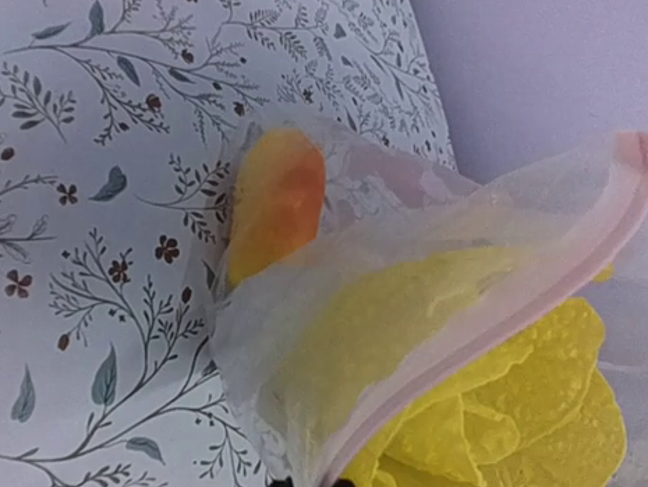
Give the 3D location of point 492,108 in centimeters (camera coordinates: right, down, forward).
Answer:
(27.7, -22.3, 72.9)

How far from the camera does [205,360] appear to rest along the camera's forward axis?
273 mm

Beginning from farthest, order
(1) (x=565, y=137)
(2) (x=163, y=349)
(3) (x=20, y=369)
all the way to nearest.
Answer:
1. (1) (x=565, y=137)
2. (2) (x=163, y=349)
3. (3) (x=20, y=369)

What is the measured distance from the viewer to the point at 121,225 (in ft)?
0.80

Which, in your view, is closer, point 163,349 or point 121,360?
point 121,360

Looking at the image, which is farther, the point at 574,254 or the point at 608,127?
the point at 608,127

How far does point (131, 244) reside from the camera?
0.814 feet

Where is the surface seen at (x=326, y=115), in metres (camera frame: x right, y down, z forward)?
(0.003, -0.121, 0.437)

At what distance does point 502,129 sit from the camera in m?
0.72

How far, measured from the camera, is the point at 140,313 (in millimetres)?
244

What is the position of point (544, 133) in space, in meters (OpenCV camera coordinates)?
(0.347, -0.174, 0.683)

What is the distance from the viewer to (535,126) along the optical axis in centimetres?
69.0

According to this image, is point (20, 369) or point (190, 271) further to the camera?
point (190, 271)

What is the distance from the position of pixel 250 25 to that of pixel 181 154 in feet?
0.50

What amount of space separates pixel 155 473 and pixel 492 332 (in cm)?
21.3

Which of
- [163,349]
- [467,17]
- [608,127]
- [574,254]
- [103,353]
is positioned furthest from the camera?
[467,17]

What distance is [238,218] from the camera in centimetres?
30.2

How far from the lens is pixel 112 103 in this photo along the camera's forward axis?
252 millimetres

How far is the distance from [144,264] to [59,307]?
0.06 meters

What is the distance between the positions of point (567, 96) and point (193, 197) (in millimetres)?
623

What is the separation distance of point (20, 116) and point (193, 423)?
0.639 ft

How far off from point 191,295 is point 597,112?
65.5 cm

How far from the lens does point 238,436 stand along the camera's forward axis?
0.918 ft
